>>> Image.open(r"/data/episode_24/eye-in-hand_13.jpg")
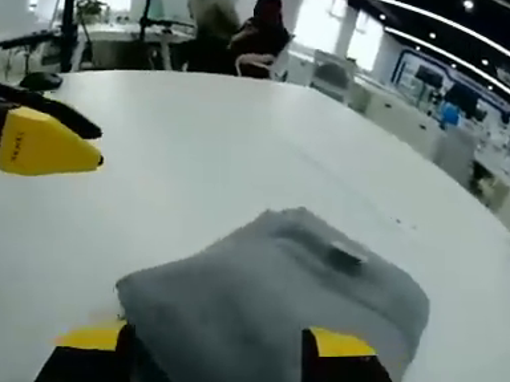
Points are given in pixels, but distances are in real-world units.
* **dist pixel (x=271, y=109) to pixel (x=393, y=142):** 440 millimeters
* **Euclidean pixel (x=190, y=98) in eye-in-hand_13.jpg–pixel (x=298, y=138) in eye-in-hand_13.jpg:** 236 millimeters
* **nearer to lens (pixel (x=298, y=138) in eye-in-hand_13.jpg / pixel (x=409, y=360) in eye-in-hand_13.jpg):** pixel (x=409, y=360) in eye-in-hand_13.jpg
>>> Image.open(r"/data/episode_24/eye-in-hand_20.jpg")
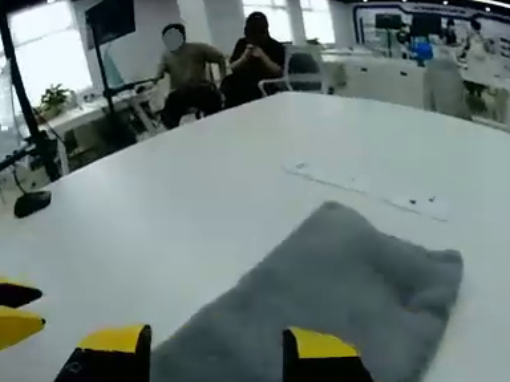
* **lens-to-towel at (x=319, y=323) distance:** 213 millimeters
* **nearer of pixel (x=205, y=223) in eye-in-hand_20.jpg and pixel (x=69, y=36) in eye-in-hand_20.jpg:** pixel (x=205, y=223) in eye-in-hand_20.jpg
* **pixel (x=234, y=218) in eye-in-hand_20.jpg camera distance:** 368 millimeters
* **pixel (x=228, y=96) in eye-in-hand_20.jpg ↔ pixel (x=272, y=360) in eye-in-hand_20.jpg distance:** 2301 millimeters
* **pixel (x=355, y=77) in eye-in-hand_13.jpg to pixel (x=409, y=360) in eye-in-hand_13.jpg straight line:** 2624 millimeters
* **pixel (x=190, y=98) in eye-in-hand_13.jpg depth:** 555 millimeters
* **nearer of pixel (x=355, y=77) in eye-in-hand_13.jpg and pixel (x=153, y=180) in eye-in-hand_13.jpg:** pixel (x=153, y=180) in eye-in-hand_13.jpg
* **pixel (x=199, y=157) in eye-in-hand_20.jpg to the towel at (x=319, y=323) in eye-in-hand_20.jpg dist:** 448 millimeters
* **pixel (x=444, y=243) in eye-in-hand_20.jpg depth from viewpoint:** 273 millimeters
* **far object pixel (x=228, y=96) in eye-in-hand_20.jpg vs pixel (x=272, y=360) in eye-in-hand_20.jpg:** pixel (x=228, y=96) in eye-in-hand_20.jpg
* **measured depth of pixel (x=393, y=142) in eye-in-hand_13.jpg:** 816 millimeters
